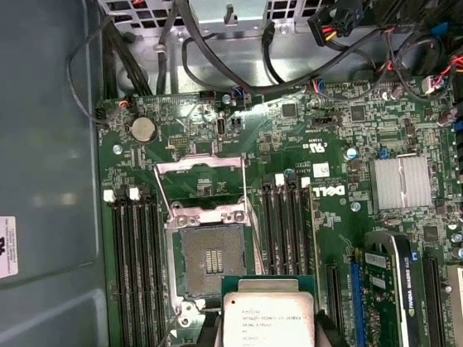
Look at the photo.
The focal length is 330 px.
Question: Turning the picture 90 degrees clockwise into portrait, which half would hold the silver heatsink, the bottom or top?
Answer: bottom

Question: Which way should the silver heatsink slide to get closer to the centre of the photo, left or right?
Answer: left

